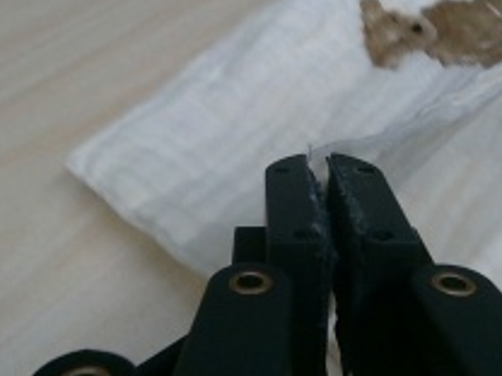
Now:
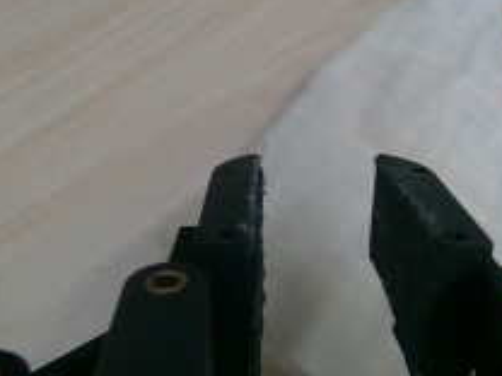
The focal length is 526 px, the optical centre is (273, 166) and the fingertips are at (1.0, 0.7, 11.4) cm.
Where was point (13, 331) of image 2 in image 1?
out of view
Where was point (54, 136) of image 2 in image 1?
[15, 106]
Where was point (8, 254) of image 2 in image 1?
out of view
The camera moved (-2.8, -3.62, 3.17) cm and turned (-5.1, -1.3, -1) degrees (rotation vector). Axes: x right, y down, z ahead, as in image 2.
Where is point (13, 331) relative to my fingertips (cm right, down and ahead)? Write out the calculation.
Same point in image 1: out of view, so can't triangulate
Depth: about 13.4 cm
Right of the camera = (x - centre x) * depth / focal length = (13 - 273) * 13.4 / 526 = -6.6 cm
Down from the camera = (y - centre y) * depth / focal length = (331 - 166) * 13.4 / 526 = 4.2 cm
Offset = (right, down, depth) - fingertips = (-6.6, 4.2, 13.4) - (1.0, 0.7, 11.4) = (-7.6, 3.5, 2.0) cm
Between the fingers? no
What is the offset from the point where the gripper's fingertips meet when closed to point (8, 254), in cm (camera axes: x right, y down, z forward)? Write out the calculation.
Same point in image 1: out of view, so can't triangulate
Depth: about 14.3 cm
Right of the camera = (x - centre x) * depth / focal length = (8 - 273) * 14.3 / 526 = -7.2 cm
Down from the camera = (y - centre y) * depth / focal length = (254 - 166) * 14.3 / 526 = 2.4 cm
Offset = (right, down, depth) - fingertips = (-7.2, 2.4, 14.3) - (1.0, 0.7, 11.4) = (-8.2, 1.7, 2.9) cm
Between the fingers? no
